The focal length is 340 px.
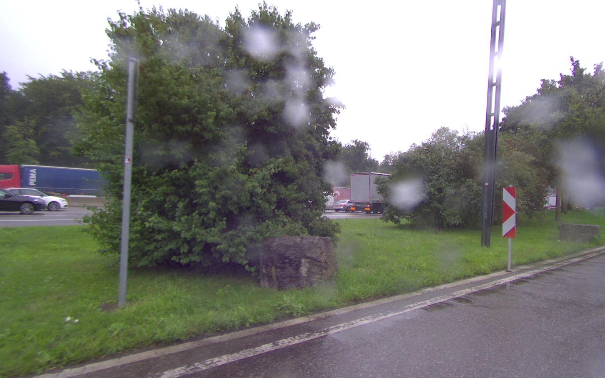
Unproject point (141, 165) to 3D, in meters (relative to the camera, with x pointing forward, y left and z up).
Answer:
(5.76, 2.72, 0.39)

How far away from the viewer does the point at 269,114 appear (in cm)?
627

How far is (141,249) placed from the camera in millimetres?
5809

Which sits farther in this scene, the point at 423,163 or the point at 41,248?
the point at 423,163

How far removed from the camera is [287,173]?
588 centimetres

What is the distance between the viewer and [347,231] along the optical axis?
1136 centimetres

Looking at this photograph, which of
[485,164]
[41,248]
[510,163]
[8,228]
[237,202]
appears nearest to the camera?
[237,202]

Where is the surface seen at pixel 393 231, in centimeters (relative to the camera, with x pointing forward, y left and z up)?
(1190, -323, -143)

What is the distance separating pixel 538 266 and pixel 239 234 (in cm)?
572

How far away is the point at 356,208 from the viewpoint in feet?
108

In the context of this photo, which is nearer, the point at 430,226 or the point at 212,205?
the point at 212,205

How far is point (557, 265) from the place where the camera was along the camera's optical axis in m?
6.29

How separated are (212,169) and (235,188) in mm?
466

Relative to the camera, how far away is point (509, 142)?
17.6 metres

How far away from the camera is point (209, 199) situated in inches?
213

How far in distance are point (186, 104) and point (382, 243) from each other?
6379 millimetres

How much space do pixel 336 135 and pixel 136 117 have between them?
417cm

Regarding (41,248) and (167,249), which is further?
(41,248)

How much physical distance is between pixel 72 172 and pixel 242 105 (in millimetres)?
45038

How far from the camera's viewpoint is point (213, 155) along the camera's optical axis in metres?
5.23

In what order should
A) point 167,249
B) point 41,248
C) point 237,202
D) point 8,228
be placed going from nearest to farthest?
point 237,202
point 167,249
point 41,248
point 8,228

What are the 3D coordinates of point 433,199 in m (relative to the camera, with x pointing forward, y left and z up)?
(13.53, -5.29, -0.39)

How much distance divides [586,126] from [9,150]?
256 ft
